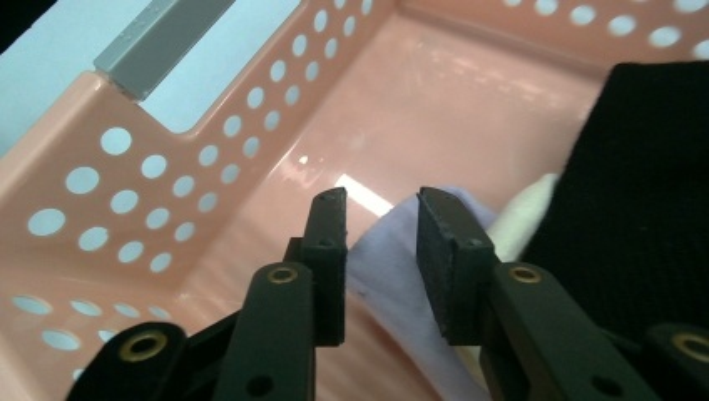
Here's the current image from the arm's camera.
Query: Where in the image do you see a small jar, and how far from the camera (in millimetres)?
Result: I don't see a small jar.
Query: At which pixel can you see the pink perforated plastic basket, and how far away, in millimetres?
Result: (124, 179), 118 mm
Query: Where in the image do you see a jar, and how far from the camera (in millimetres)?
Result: This photo doesn't show any jar.
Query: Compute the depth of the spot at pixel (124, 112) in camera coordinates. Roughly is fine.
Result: Close to 109 mm.
